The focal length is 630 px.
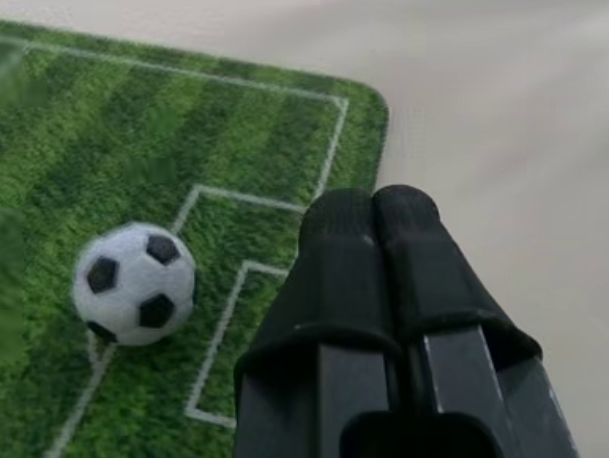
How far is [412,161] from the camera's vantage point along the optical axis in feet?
0.566

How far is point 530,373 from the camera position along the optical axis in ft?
0.222

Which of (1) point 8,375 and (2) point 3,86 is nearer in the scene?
(1) point 8,375

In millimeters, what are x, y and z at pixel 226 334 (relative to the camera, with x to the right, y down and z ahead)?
(-16, 21, 128)

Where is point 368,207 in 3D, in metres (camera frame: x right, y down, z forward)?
(0.010, -0.003, 0.094)

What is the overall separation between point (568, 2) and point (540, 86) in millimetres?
77

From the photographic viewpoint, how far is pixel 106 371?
0.122 meters

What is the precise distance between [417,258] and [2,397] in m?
0.085

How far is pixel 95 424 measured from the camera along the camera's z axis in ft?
0.375

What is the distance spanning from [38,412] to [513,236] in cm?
11.0

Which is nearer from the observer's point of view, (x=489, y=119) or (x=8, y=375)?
(x=8, y=375)

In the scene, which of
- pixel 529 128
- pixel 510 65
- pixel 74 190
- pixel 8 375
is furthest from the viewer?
pixel 510 65

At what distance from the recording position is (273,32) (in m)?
0.225

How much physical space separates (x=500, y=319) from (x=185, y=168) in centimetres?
11.5

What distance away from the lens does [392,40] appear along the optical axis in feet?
0.732

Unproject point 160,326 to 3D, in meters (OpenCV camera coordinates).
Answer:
(-0.028, 0.019, 0.122)

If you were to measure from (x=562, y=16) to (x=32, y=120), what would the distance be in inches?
7.95

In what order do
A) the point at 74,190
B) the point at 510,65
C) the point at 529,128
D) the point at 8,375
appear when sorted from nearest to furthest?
the point at 8,375
the point at 74,190
the point at 529,128
the point at 510,65

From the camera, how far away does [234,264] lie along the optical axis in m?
0.142

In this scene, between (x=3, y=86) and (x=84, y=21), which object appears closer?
(x=3, y=86)

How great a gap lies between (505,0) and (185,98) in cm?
14.6

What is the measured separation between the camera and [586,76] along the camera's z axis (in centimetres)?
21.0

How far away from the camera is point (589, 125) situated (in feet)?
0.618
